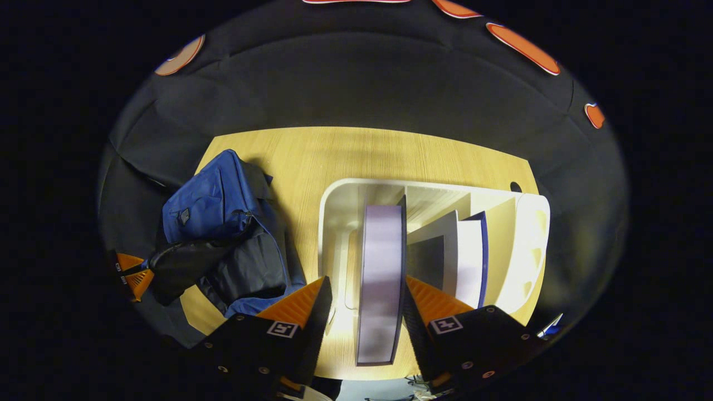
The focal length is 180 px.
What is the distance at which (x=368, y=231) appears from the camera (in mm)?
119

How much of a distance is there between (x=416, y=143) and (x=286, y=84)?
33.0 centimetres

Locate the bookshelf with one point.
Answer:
[334,223]

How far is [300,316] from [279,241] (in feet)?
0.681

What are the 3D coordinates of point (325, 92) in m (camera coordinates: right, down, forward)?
(-0.060, -0.238, 0.269)

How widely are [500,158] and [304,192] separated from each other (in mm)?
552

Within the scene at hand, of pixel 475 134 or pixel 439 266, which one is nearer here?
pixel 439 266

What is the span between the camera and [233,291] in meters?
0.276

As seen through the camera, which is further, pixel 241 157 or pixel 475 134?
pixel 241 157

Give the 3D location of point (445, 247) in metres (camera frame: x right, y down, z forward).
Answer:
(0.069, 0.037, 0.126)

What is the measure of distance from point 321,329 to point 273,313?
35 millimetres

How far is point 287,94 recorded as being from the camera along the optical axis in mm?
269

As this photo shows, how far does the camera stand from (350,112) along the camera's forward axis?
33.9 cm

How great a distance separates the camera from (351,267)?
32.1 centimetres

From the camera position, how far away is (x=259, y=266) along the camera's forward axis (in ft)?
0.955

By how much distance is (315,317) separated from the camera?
88mm

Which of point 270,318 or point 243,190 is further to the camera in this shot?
point 243,190

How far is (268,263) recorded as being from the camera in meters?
0.291
